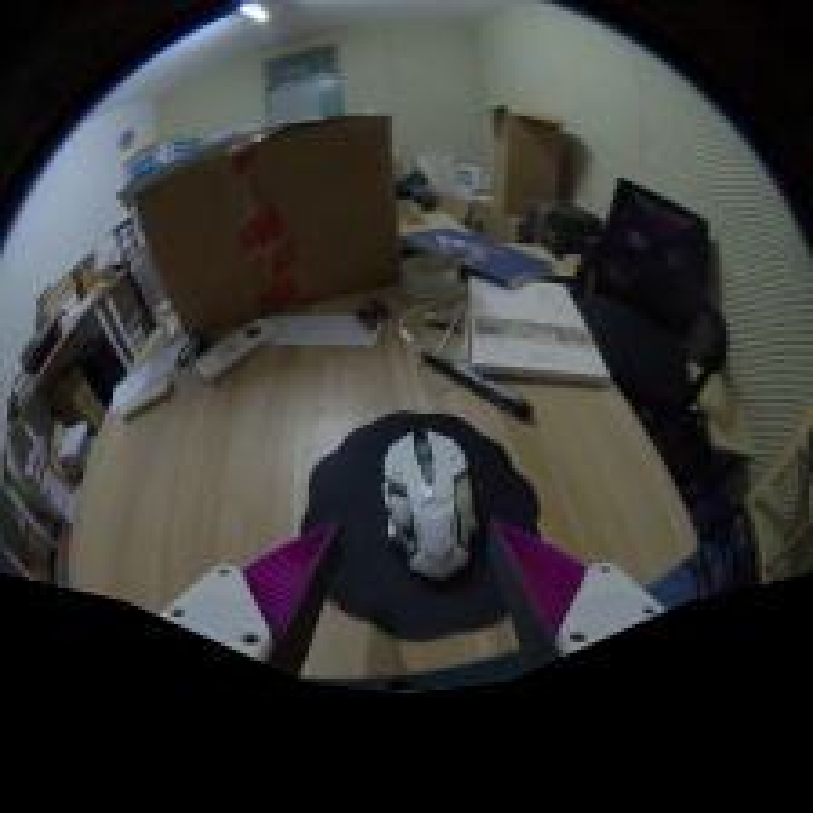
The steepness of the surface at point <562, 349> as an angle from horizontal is 1 deg.
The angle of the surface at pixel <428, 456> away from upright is 80 deg.
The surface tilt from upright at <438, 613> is 88 deg.
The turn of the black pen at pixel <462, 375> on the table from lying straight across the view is 45 deg.
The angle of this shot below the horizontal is 48 deg.
